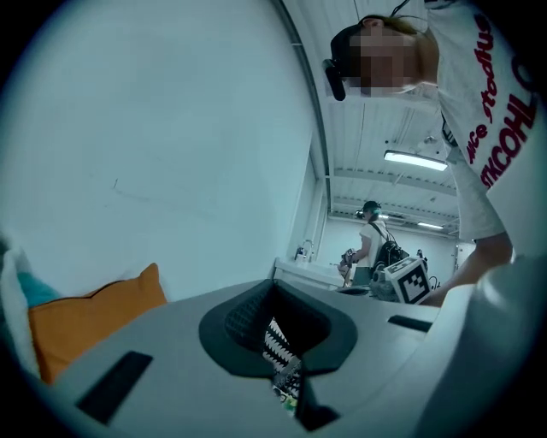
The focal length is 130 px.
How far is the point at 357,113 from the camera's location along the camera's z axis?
140.7cm

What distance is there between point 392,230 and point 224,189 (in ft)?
18.667

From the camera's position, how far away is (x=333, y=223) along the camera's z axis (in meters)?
4.504

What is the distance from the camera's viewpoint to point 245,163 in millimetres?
599

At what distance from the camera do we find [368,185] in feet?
9.233

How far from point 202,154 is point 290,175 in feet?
2.620

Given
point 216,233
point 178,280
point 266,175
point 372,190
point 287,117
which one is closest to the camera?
point 178,280

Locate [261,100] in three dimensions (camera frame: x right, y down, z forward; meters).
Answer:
(-0.068, -0.654, 0.588)

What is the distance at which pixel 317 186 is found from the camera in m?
2.782

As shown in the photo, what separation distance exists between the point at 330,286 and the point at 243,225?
2.516 ft

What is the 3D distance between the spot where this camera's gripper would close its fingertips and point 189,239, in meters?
0.420

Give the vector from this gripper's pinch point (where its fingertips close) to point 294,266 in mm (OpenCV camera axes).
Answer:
(163, 354, 887)

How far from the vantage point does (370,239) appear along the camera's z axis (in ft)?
3.736

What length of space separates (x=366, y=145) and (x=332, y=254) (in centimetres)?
360.7

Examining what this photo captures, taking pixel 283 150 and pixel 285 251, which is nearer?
pixel 283 150

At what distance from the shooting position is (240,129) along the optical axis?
523mm

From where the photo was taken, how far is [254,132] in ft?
1.984

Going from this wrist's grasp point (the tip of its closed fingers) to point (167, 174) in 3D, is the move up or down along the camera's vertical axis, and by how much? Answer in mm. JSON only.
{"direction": "up", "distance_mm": 175}

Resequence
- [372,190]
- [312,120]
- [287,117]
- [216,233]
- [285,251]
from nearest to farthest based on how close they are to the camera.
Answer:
1. [216,233]
2. [287,117]
3. [285,251]
4. [312,120]
5. [372,190]

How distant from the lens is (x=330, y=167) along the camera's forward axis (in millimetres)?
2488

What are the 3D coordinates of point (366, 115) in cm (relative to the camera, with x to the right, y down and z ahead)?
(137.0, -149.0, 137.1)

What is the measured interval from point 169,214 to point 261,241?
583mm

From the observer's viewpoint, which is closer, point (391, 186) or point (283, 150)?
point (283, 150)

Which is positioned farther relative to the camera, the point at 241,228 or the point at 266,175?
the point at 266,175

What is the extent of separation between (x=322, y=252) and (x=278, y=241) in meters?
3.708

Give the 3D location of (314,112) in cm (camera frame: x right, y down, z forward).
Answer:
(59.7, -151.3, 155.0)

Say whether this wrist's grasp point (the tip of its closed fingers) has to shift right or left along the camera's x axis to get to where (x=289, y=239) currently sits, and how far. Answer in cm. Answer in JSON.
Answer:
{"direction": "right", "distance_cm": 15.2}
